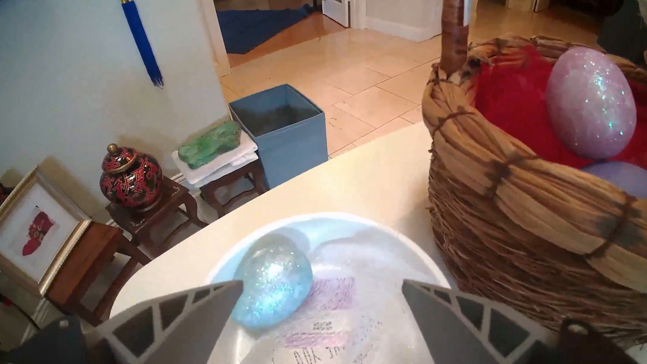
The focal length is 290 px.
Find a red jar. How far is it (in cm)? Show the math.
Position in the image: (131, 178)
Endpoints: (102, 171), (161, 185)
Span in pixels = √((161 - 102)² + (185 - 171)²) = 61 px
True span ≈ 19.1 cm
Depth = focal length · true span / span in pixels = 290 · 19.1 / 61 = 90.8 cm
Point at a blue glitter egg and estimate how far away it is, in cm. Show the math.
Position in the image: (273, 270)
Endpoints: (240, 324), (297, 245)
Span in pixels = √((297 - 240)² + (324 - 245)²) = 97 px
True span ≈ 5.4 cm
Depth = focal length · true span / span in pixels = 290 · 5.4 / 97 = 16.1 cm
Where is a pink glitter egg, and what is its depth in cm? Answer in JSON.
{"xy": [589, 99], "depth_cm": 10.1}
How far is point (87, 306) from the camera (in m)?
0.904
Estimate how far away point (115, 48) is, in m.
0.878
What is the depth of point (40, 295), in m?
0.725
